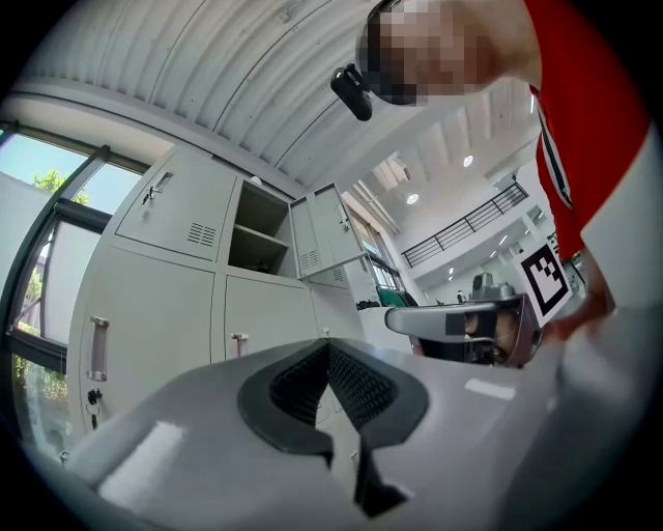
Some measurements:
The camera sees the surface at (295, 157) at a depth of 60.5 in.
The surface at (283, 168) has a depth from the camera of 64.0 in.
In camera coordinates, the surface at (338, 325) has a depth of 23.7 in.
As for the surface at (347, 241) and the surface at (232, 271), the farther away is the surface at (347, 241).
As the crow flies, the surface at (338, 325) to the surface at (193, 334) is 19.1 in.
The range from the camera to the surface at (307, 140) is 54.8 in.
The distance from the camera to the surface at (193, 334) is 9.9 in.
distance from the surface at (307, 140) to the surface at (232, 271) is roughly 65.9 in
